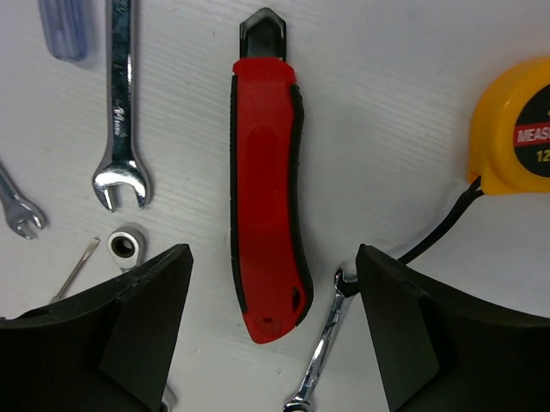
- After a horizontal mirror of the image, is the yellow tape measure at (521, 137) found to the right or left of the small wrench at (322, 342)?
= left
- The yellow tape measure at (521, 137) lands on which side, right or left, if the image is flipped top-to-bottom?
= right
